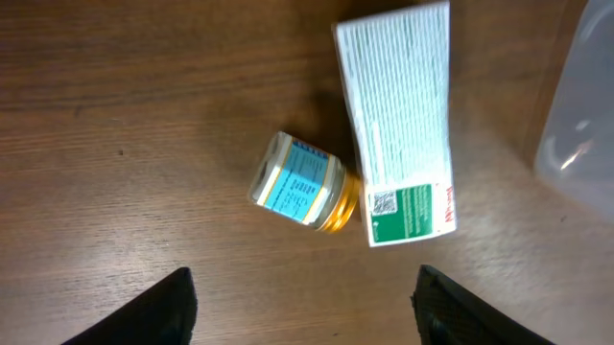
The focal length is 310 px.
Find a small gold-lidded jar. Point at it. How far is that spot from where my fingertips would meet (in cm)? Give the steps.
Where the fingertips would meet: pixel (305, 283), depth ≈ 9.5 cm
Small gold-lidded jar: pixel (305, 187), depth ≈ 15.3 cm
Ahead = object depth - fingertip depth = 15.3 - 9.5 = 5.8 cm
Right of the fingertips ≈ -0.1 cm
Down from the fingertips ≈ -2.7 cm
Straight-line distance = √(ahead² + right² + down²) = √(5.8² + (-0.1)² + (-2.7)²) = 6.4 cm
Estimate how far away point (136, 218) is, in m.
0.200
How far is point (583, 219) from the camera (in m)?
0.218
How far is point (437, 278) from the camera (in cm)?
8.3
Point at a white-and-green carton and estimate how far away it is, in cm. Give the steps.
Pixel: (393, 43)
Edge pixels: (355, 132), (448, 118)
Size in pixels = √((448 - 355)² + (132 - 118)²) = 94 px
Actual size ≈ 4.6 cm
Distance from the camera = focal length · actual size / size in pixels = 310 · 4.6 / 94 = 15.2 cm
